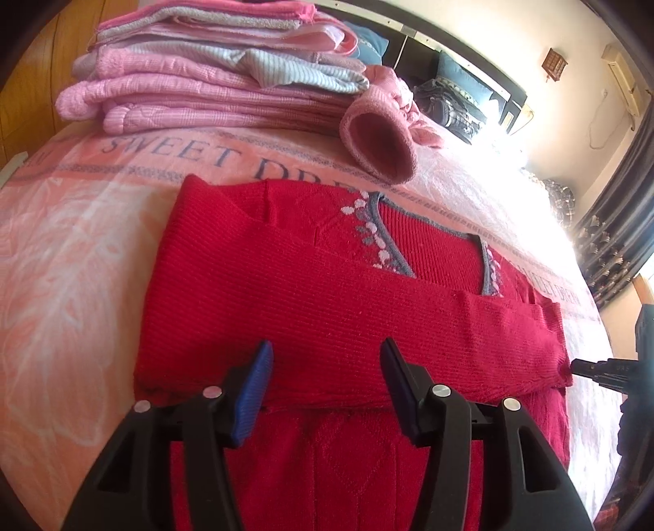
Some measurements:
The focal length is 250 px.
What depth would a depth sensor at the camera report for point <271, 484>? about 8.7 centimeters
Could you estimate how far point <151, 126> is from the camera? about 20.7 centimeters
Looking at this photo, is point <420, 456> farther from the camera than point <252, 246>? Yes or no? no
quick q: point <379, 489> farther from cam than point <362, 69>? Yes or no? no
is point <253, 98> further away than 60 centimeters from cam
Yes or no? no
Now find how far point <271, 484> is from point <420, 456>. about 8.9 centimeters
